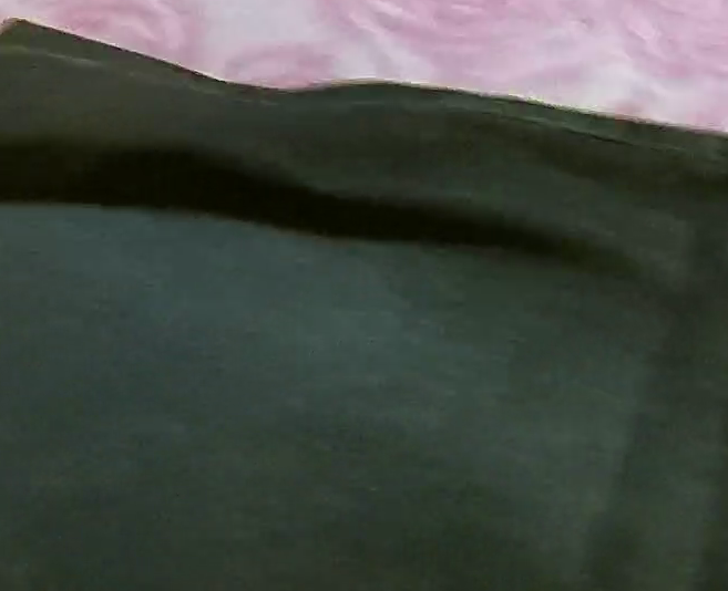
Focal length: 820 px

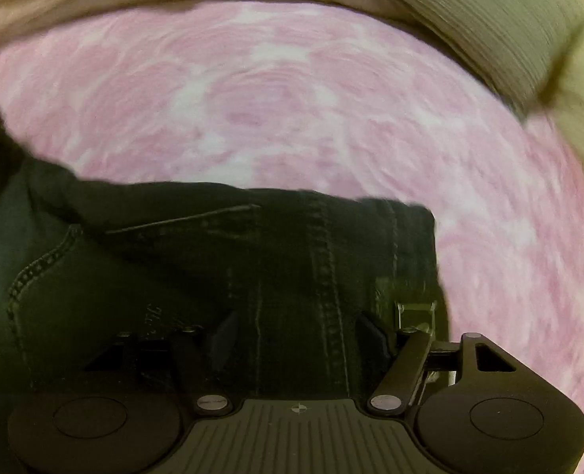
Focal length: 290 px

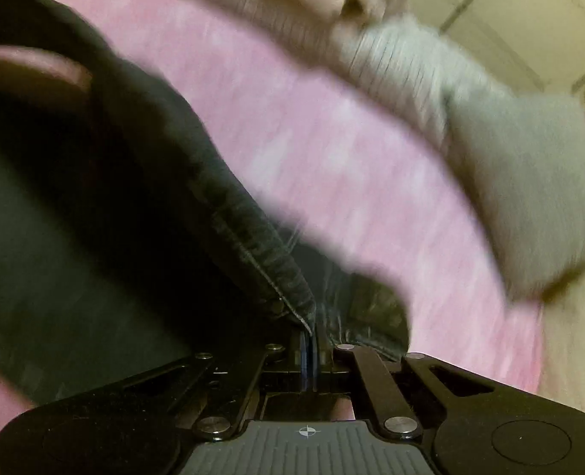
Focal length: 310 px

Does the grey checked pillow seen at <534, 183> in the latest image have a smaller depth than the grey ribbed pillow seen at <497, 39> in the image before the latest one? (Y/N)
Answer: N
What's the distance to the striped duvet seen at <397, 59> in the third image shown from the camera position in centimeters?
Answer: 50.7
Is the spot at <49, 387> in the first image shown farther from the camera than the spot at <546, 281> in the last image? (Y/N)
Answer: N
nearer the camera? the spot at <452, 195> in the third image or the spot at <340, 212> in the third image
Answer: spot at <340, 212> in the third image
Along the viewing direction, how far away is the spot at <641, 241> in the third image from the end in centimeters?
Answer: 23.1
